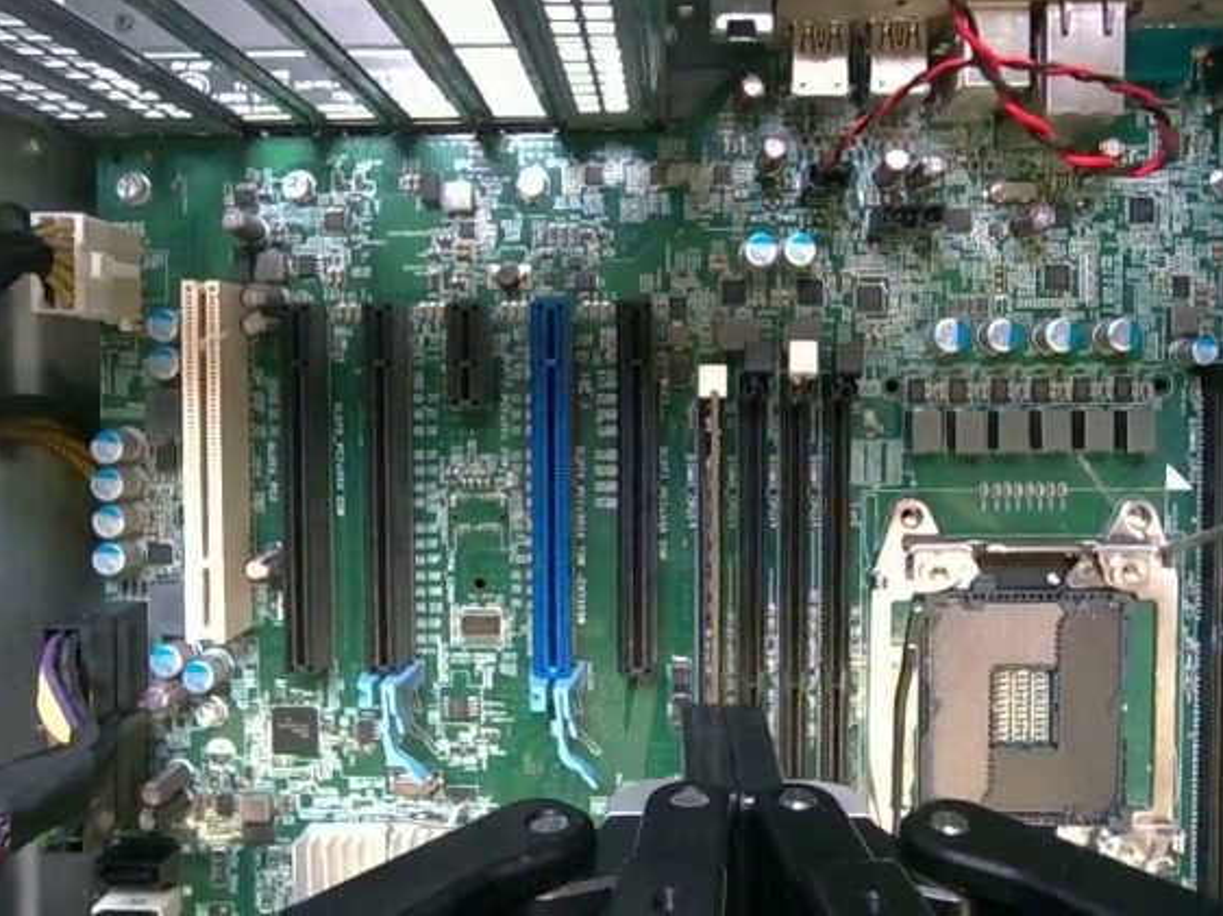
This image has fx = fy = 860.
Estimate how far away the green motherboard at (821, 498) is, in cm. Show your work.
Actual size ≈ 26.4 cm
Edge pixels: (144, 524), (1201, 484)
Apparent size = √((1201 − 144)² + (524 − 484)²) = 1058 px
Distance = focal length × actual size ÷ apparent size = 860 × 26.4 ÷ 1058 = 21.5 cm
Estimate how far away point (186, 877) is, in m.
0.22
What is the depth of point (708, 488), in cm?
21.1
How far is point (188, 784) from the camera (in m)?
0.21
